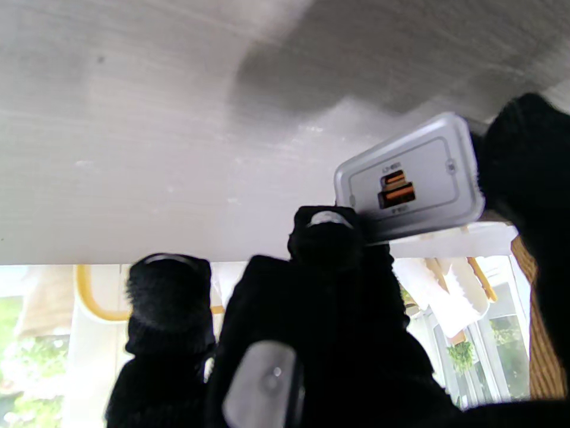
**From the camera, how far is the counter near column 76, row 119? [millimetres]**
119 millimetres

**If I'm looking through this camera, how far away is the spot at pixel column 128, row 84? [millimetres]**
104 millimetres

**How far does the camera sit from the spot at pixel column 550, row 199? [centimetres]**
6.4 centimetres

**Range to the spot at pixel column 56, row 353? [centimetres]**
34.6 centimetres

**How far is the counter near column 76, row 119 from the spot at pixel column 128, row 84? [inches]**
1.2 inches

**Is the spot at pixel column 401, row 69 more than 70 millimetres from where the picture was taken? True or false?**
true

